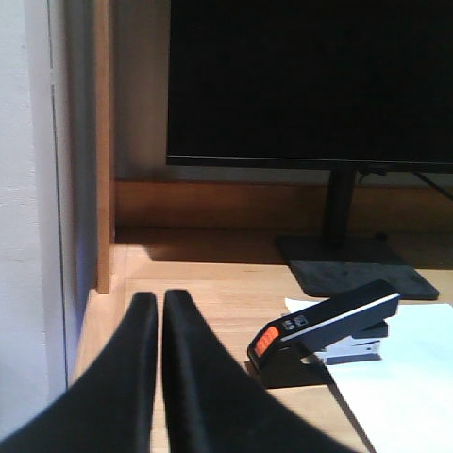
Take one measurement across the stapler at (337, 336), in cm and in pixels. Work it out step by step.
True size ≈ 14.2 cm
Opposite edges: (253, 370), (394, 314)
Apparent size = sqrt((394 - 253)^2 + (370 - 314)^2) = 152 px
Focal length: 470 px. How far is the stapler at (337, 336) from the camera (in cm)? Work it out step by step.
Distance = focal length * true size / apparent size = 470 * 14.2 / 152 = 43.9 cm
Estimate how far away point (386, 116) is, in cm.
57.1
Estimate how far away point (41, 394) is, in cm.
62.4
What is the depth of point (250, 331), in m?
0.520
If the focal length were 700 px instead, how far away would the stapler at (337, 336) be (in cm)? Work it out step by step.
Distance = focal length * true size / apparent size = 700 * 14.2 / 152 = 65.4 cm
